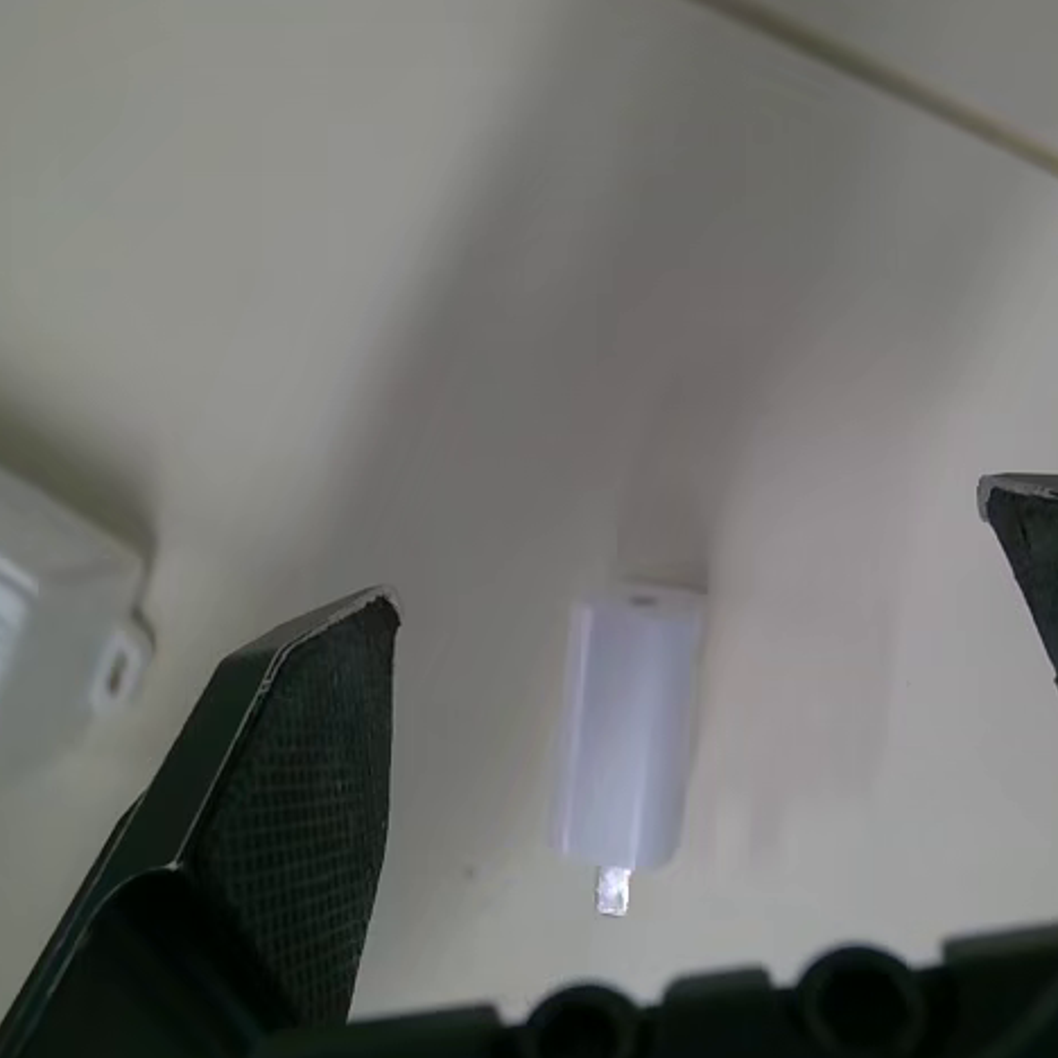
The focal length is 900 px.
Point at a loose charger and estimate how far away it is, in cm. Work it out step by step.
Pixel: (629, 729)
Edges: (611, 915), (642, 579)
Span in the image = √((642 − 611)² + (915 − 579)²) = 337 px
True span ≈ 6.6 cm
Distance from the camera = focal length × true span / span in the image = 900 × 6.6 / 337 = 17.6 cm
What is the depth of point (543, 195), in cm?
17.7
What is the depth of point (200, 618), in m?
0.189
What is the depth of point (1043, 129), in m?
0.168
